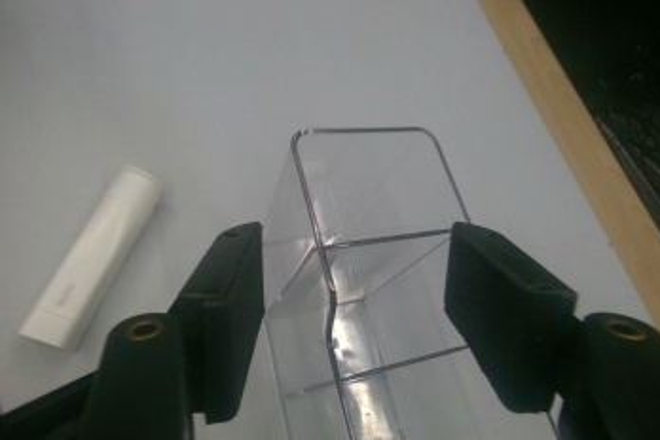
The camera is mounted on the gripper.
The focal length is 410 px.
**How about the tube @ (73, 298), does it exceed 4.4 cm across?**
no

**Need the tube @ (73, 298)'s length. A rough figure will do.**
9 cm

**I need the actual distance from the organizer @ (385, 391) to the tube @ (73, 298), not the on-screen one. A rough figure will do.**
16 cm

